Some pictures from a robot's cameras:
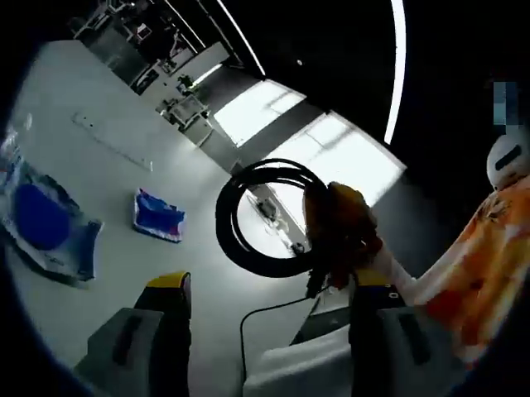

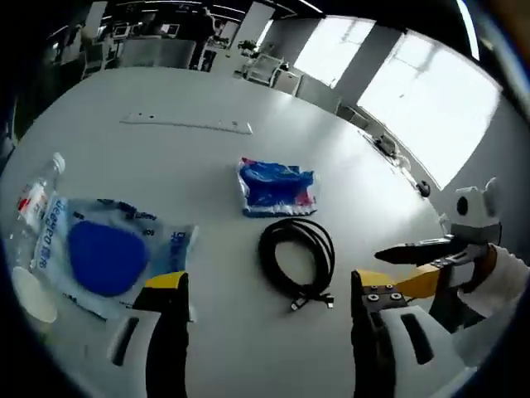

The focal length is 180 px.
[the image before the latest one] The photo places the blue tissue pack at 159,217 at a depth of 1.0 ft.
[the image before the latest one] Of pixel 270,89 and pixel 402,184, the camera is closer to pixel 402,184.
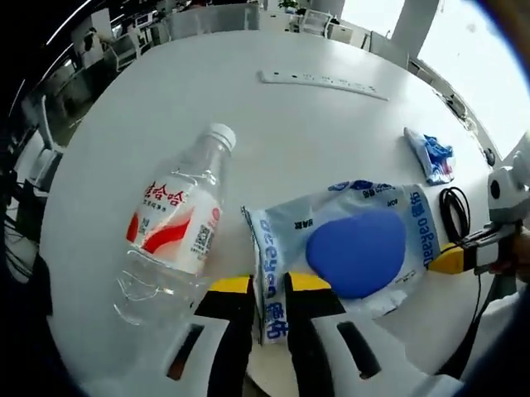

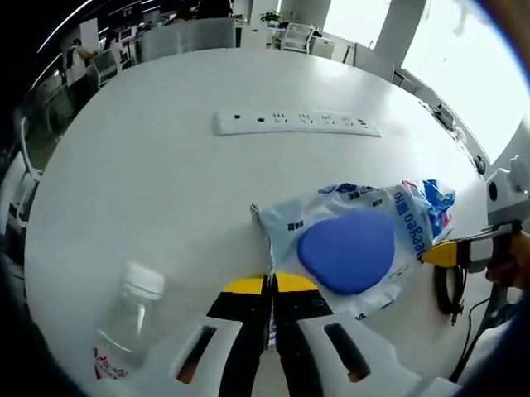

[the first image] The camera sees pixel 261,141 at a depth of 10.3 ft.
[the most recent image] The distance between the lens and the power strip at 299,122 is 0.8 ft.
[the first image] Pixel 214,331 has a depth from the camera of 0.7 ft.
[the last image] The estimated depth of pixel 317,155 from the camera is 0.7 ft.
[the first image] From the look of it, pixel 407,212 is 6.0 ft from the camera.
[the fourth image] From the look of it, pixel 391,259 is 0.4 ft from the camera.
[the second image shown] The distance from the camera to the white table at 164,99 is 1.1 ft.
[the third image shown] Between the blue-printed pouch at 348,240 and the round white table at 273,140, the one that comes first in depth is the blue-printed pouch.
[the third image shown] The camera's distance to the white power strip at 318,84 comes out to 0.9 ft.
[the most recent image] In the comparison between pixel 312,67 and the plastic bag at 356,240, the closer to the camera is the plastic bag at 356,240.
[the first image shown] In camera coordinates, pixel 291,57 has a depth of 8.6 ft.
